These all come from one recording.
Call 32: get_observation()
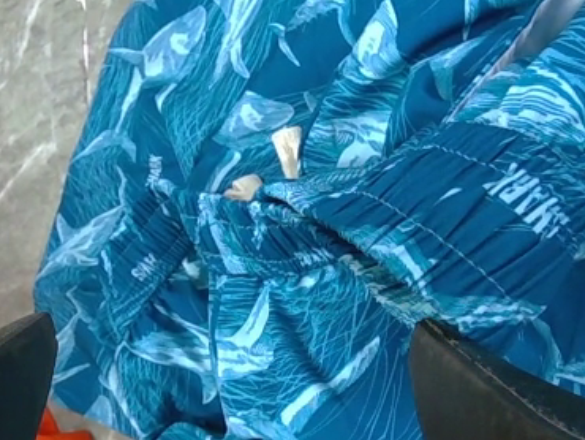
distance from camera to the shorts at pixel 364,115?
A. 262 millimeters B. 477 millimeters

A

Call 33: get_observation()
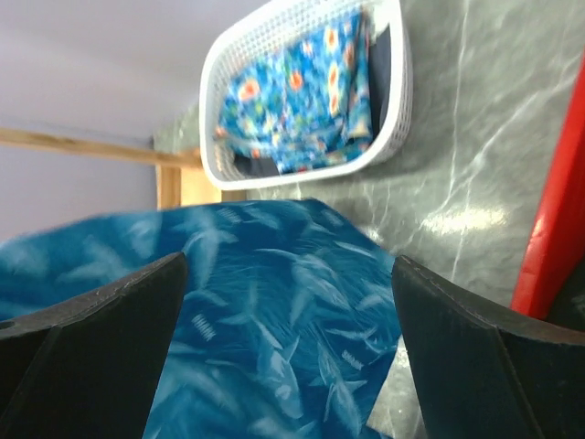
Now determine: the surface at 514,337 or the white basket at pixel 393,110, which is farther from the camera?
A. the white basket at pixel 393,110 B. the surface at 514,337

A

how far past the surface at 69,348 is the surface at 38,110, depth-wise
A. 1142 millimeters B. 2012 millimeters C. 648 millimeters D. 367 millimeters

C

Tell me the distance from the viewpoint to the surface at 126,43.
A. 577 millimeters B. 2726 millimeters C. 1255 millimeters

A

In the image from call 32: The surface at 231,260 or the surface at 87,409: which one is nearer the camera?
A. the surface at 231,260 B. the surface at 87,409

A

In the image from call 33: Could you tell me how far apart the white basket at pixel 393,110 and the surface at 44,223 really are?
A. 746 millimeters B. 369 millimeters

A

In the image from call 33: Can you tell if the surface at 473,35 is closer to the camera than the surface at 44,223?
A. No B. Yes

B

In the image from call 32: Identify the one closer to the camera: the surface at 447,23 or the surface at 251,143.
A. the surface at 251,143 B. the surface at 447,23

B

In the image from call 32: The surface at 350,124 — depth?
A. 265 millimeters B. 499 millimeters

A

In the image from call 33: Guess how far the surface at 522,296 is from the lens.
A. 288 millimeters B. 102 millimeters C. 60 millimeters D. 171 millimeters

A

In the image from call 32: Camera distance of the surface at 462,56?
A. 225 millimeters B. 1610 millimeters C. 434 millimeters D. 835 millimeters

A

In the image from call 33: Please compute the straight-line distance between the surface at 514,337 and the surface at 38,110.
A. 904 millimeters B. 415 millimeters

A

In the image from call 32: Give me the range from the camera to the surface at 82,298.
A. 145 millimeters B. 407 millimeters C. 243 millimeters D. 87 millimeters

B

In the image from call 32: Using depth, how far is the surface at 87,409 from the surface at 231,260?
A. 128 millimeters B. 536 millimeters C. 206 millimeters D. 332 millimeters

C

